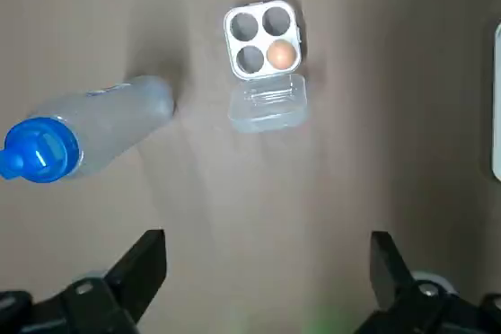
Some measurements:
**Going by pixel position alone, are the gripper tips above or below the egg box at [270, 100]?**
below

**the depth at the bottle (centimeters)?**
approx. 33.5 cm

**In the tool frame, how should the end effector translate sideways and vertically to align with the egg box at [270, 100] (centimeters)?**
2.4 cm to the left and 4.0 cm up

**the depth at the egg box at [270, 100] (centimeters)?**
approx. 50.7 cm

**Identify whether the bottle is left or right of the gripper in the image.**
left

